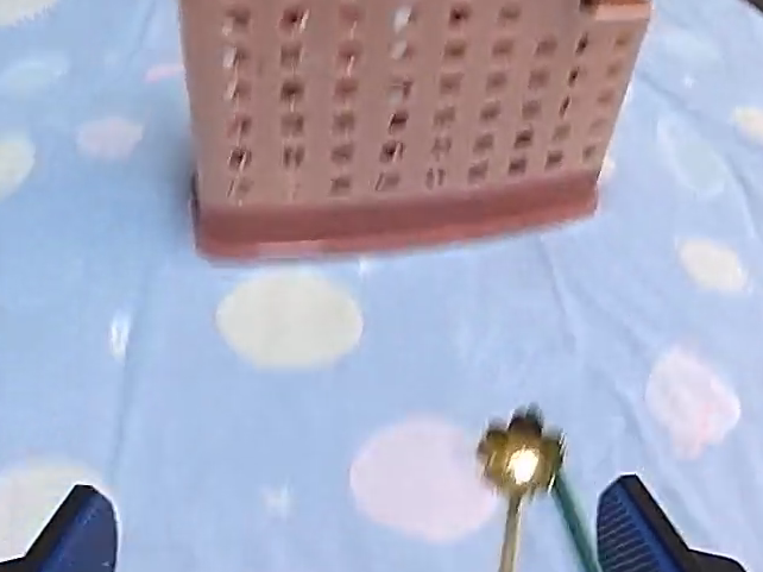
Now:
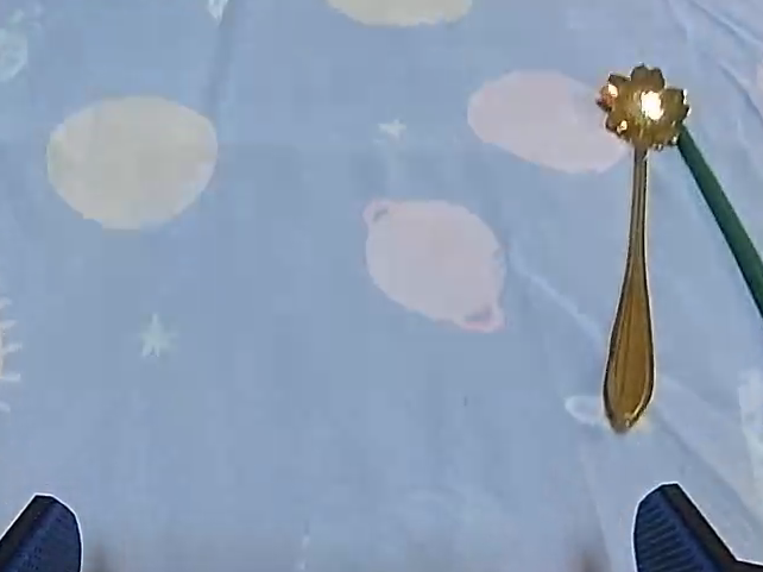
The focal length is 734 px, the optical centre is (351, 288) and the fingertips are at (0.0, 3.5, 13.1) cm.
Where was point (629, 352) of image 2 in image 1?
out of view
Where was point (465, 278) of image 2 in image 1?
out of view
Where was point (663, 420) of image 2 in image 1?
out of view
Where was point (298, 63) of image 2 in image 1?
[194, 420]
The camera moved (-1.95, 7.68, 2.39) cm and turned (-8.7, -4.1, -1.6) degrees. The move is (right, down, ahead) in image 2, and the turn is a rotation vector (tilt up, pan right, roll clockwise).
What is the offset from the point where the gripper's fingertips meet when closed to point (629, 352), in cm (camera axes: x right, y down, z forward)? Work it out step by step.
In image 1: out of view, so can't triangulate
Estimated depth ≈ 16.6 cm
Right of the camera ≈ 6.6 cm
Down from the camera ≈ 1.5 cm
Offset = (right, down, depth) − fingertips = (6.6, 1.5, 16.6) − (0.0, 3.5, 13.1) = (6.6, -2.0, 3.5) cm
Between the fingers? no
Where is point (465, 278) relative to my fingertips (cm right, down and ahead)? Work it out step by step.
In image 1: out of view, so can't triangulate
Estimated depth ≈ 17.8 cm
Right of the camera = (x − centre x) × depth ÷ focal length = (465 − 351) × 17.8 ÷ 734 = 2.8 cm
Down from the camera = (y − centre y) × depth ÷ focal length = (278 − 288) × 17.8 ÷ 734 = -0.2 cm
Offset = (right, down, depth) − fingertips = (2.8, -0.2, 17.8) − (0.0, 3.5, 13.1) = (2.8, -3.7, 4.7) cm
Between the fingers? no
